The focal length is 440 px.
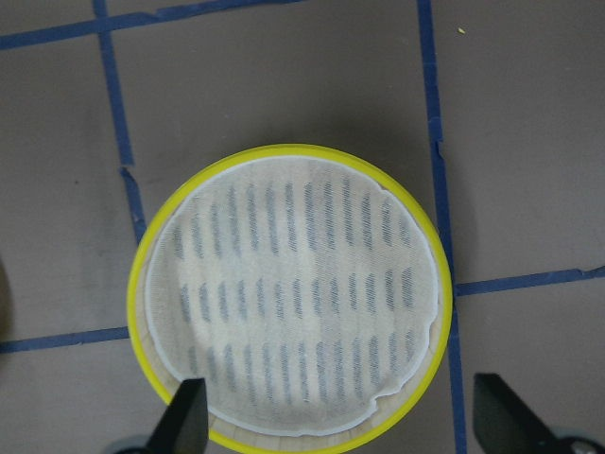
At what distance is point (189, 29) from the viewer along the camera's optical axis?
12.78 inches

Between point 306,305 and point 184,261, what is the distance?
0.097 meters

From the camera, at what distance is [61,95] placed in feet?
1.098

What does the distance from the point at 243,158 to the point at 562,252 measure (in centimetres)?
25.7

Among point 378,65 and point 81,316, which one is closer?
point 378,65

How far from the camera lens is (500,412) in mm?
125

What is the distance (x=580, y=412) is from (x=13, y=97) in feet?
1.716

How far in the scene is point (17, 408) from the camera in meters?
0.380

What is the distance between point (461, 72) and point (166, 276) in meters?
0.266

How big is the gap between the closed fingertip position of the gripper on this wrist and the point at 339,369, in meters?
0.188

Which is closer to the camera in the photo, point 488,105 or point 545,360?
point 488,105

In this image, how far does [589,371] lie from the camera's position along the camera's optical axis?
0.360m

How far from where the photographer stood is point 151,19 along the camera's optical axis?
0.324 meters

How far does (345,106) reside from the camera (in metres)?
0.331

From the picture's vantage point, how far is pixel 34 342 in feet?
1.211

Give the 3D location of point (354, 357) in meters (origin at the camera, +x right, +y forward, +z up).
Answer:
(0.039, 0.338, -0.100)

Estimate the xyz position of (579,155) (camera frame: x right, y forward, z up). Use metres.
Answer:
(0.208, 0.332, 0.054)

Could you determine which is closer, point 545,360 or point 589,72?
point 589,72

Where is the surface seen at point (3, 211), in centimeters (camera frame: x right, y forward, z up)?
(-24.2, 35.1, 1.3)

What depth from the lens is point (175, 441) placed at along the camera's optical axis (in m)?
0.112

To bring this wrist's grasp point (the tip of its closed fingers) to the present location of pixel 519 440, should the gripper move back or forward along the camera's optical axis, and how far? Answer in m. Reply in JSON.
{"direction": "back", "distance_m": 0.045}

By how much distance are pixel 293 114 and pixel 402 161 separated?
0.295ft

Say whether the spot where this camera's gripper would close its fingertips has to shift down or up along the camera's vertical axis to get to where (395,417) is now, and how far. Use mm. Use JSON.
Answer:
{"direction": "down", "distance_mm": 77}

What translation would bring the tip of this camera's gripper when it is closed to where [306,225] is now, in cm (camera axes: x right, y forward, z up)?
(-1.0, 16.2, 5.9)

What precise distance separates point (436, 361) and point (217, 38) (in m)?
0.278
